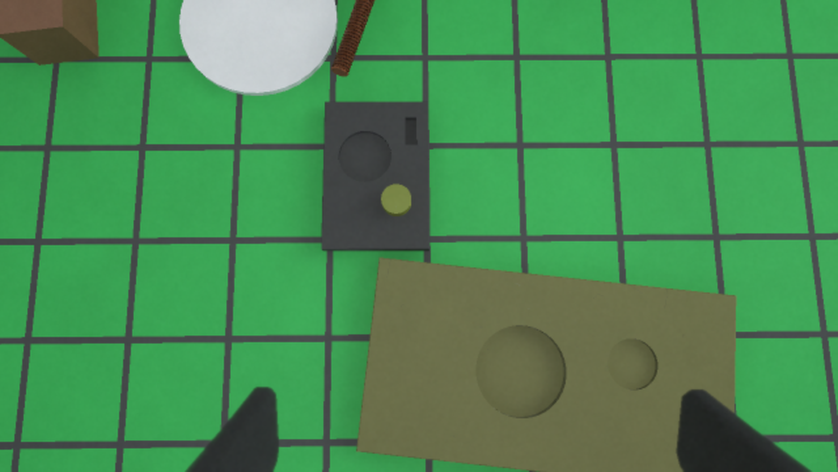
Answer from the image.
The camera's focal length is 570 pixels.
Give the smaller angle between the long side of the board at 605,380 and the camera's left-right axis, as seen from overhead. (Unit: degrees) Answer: 6°
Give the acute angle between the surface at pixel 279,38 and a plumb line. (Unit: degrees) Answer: 90°
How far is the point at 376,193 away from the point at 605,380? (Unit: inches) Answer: 6 inches
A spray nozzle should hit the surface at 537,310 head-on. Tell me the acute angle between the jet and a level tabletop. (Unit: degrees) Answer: 90°
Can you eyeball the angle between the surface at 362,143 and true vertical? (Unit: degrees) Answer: 90°
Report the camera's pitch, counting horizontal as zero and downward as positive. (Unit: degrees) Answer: 80°
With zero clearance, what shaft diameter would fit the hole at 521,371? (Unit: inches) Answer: 2 inches
